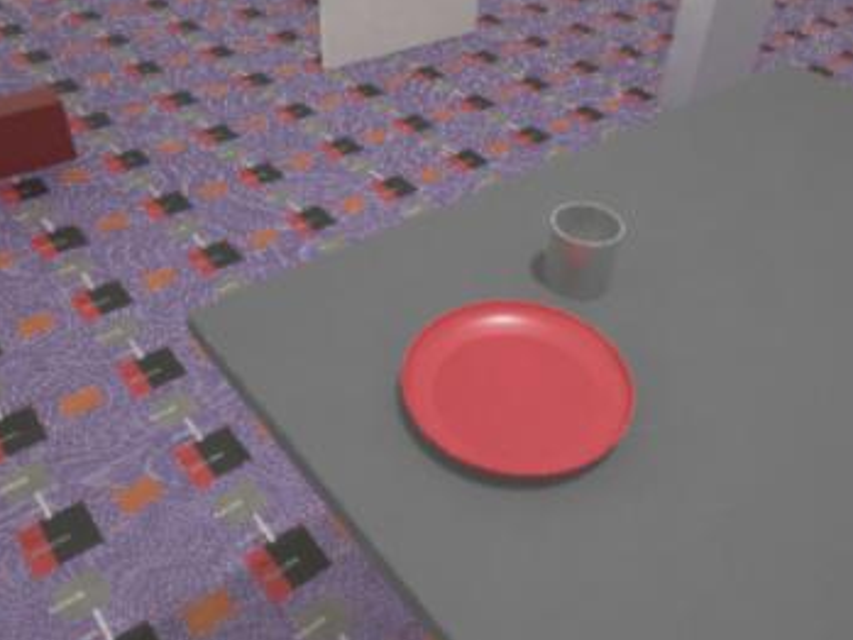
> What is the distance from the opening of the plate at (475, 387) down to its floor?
1.9 centimeters
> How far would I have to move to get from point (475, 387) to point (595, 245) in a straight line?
18.0 centimeters
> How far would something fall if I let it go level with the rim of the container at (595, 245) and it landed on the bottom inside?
6.7 centimeters
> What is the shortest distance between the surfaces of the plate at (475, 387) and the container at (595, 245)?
4.4 centimeters
